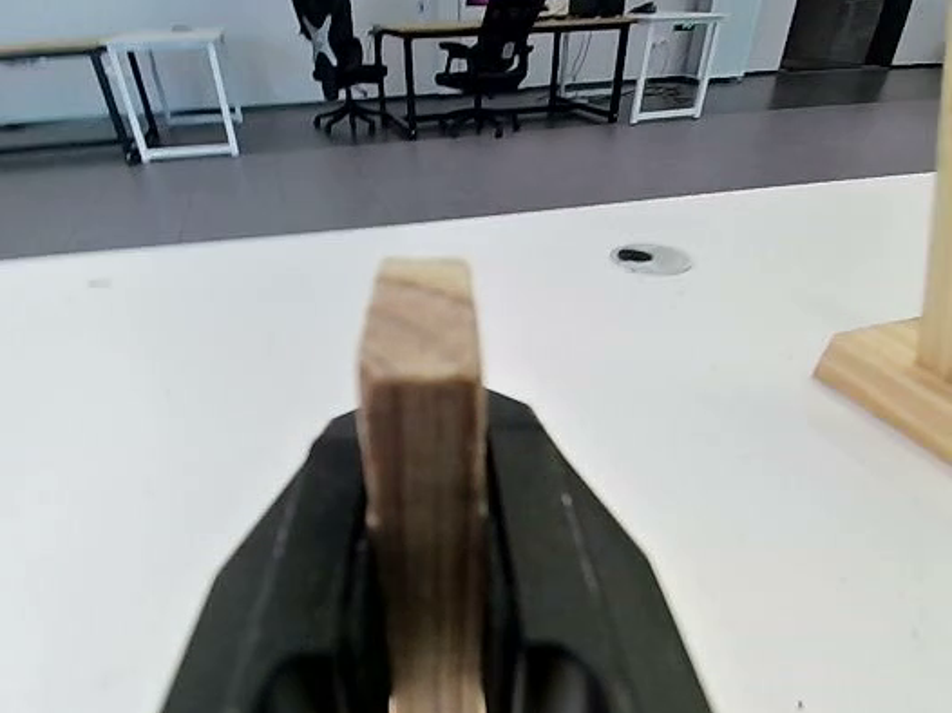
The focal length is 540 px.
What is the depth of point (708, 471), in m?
0.250
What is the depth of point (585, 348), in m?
0.341
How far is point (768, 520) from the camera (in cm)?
22.6
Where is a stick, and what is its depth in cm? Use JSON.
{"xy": [422, 397], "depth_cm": 5.9}
